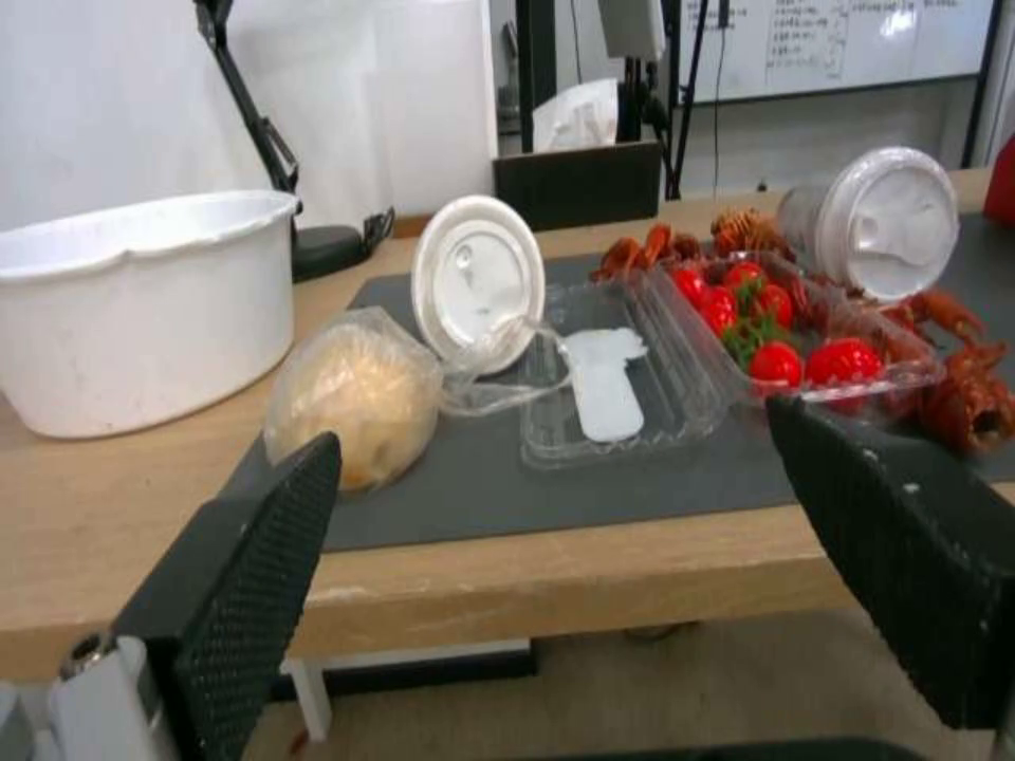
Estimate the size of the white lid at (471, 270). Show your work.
Actual size ≈ 8.7 cm
Endpoints: (413, 296), (536, 243)
Apparent size = √((536 − 413)² + (296 − 243)²) = 134 px
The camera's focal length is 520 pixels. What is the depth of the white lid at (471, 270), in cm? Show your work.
Distance = focal length × actual size ÷ apparent size = 520 × 8.7 ÷ 134 = 33.8 cm
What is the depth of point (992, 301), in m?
0.37
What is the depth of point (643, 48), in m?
1.30
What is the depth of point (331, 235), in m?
0.68
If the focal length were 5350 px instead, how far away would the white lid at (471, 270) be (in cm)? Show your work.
Distance = focal length × actual size ÷ apparent size = 5350 × 8.7 ÷ 134 = 347.4 cm
